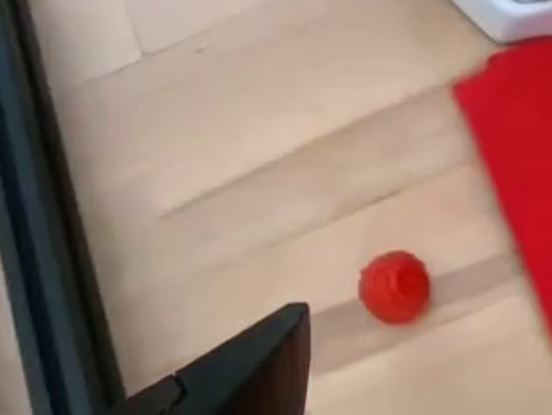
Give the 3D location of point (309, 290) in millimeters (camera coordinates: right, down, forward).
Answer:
(12, 27, 188)

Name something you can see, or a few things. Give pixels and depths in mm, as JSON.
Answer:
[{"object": "small red ball", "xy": [395, 287], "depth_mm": 167}]

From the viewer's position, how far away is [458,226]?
17.9 cm

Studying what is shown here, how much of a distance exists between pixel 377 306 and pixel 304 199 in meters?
0.047

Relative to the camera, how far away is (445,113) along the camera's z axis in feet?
0.622

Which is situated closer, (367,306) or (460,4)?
(367,306)

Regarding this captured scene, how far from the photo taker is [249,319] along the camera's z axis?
0.095 meters

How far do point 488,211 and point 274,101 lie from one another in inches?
3.31

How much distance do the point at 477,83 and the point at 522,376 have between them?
0.097m

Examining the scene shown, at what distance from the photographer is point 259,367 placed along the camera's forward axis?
8.2cm

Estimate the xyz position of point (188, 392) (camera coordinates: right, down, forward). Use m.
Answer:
(-0.011, 0.023, 0.075)

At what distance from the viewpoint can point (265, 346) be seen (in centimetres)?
8.7

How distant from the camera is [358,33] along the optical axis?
0.677ft

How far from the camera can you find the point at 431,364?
17.0 centimetres

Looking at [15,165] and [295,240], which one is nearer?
[295,240]

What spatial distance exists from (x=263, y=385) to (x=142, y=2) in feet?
0.623

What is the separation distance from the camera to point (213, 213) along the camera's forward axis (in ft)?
0.672

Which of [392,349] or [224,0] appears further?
[224,0]
